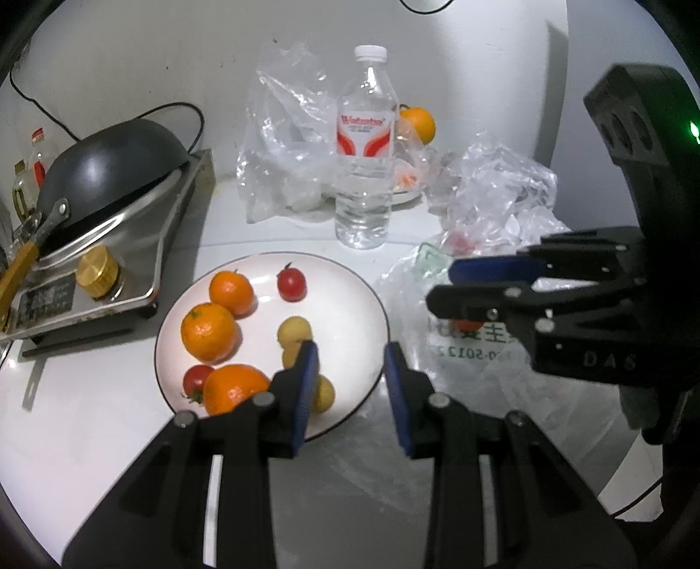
- Give the depth of pixel (206, 336) relative to the camera. Report lengths in centimetres.
= 16.3
- depth of pixel (436, 399)
Report lengths in centimetres.
= 7.7
- For pixel (300, 237) and pixel (534, 380), which is farther from the camera?
= pixel (300, 237)
- Please tell me the depth of pixel (397, 306) as seen from the camera. Report lengths in centimetres.
= 23.4
- Let me know the depth of pixel (240, 116). Report lengths in centimetres.
= 44.3
- Pixel (471, 130) closer than 130 centimetres to the lens?
= Yes.
- If you stretched a string from pixel (240, 116) straight to pixel (471, 130), how long would it be in centimetres?
= 58.7
- If I drew a straight line from pixel (206, 336) to pixel (397, 306), how long would it be in centimetres?
= 15.8
